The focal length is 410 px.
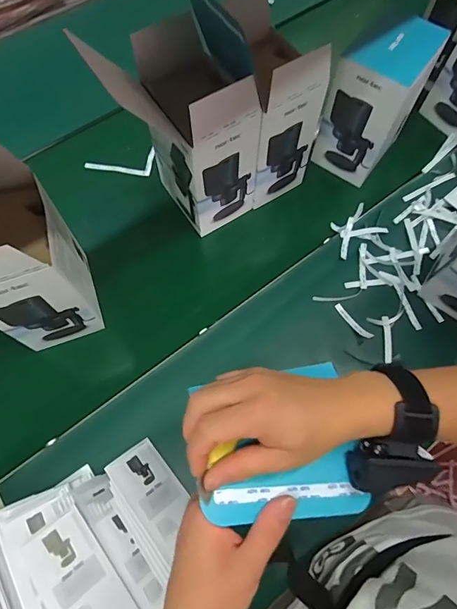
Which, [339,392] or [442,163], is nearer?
[339,392]

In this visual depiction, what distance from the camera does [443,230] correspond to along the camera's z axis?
751 mm

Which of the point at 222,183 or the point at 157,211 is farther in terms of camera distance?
the point at 157,211

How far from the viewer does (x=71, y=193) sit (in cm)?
79.2

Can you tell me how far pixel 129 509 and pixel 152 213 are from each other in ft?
1.729

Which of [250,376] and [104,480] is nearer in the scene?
[250,376]

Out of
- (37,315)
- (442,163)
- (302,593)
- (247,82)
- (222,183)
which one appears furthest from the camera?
(442,163)

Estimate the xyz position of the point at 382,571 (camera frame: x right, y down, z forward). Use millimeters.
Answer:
(140, 241, 378)

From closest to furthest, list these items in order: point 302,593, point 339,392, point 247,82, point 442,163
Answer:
point 339,392
point 302,593
point 247,82
point 442,163

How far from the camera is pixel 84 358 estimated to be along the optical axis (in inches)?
29.82

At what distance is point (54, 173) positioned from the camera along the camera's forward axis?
2.571ft

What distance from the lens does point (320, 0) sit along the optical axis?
43.66 inches

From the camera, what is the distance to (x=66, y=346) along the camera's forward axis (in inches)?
29.28

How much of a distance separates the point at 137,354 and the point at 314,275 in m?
0.375

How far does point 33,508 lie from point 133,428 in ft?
0.547

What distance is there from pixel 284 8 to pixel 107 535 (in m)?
1.349

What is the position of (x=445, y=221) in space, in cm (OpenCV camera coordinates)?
(40.7, -15.6, 75.7)

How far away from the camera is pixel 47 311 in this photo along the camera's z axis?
1.808 ft

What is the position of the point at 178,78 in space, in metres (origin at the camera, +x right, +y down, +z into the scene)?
(-0.070, -0.315, 0.552)

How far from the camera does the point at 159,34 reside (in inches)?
20.49

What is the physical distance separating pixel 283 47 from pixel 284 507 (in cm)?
63.7

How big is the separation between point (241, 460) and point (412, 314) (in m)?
0.499

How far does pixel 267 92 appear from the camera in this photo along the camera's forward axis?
20.56 inches
